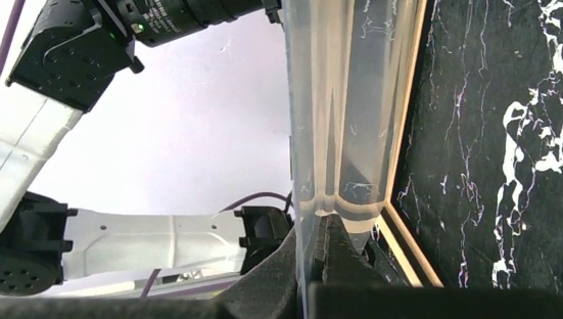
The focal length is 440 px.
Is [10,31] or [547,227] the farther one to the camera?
[10,31]

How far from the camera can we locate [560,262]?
0.727 ft

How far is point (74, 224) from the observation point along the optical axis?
0.506 m

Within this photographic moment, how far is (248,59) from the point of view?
2.641 feet

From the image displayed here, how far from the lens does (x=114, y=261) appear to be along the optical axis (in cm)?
51.2

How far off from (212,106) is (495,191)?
0.623 meters

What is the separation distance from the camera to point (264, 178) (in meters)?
0.905

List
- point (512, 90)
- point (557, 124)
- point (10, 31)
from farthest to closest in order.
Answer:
1. point (10, 31)
2. point (512, 90)
3. point (557, 124)

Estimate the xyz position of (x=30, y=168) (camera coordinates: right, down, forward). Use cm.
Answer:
(-21.3, 0.8, 41.0)

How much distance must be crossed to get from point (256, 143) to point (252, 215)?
30.8 cm

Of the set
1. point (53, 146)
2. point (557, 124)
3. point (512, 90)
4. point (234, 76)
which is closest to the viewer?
point (557, 124)

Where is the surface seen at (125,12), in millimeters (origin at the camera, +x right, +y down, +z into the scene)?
(-112, -106, 341)

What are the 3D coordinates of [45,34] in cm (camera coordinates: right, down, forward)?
(-16.4, -8.8, 33.7)

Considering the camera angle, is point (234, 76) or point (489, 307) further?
point (234, 76)

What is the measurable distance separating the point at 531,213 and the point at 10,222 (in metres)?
0.473

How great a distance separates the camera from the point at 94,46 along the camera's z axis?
1.121ft

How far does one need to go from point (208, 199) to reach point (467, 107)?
2.199 ft

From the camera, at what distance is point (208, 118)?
83.4 centimetres

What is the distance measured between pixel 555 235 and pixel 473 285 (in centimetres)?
9.7

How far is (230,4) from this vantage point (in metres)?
0.332

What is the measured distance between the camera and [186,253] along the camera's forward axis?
53.6cm

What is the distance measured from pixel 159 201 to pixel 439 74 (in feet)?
2.198

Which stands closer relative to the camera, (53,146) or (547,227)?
(547,227)
